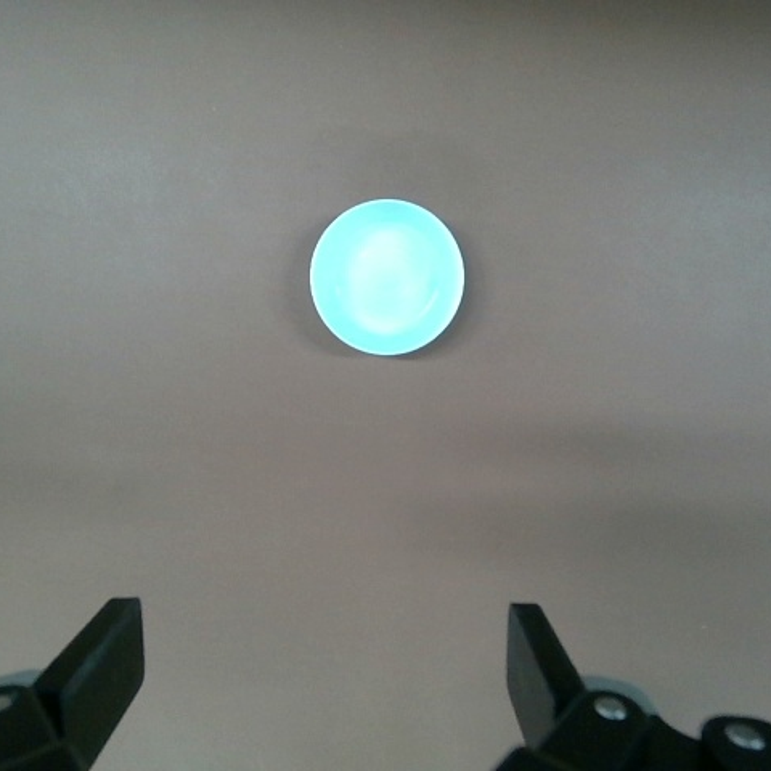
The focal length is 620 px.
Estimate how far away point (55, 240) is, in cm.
53.2
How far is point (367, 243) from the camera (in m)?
0.52
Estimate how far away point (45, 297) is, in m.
0.54
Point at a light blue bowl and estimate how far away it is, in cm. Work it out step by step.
Position in the image: (387, 265)
Edge pixels: (332, 222), (440, 330)
Apparent size = sqrt((440 - 332)**2 + (330 - 222)**2) = 153 px
Physical size ~ 12.3 cm
Depth = focal length * physical size / apparent size = 620 * 12.3 / 153 = 49.8 cm
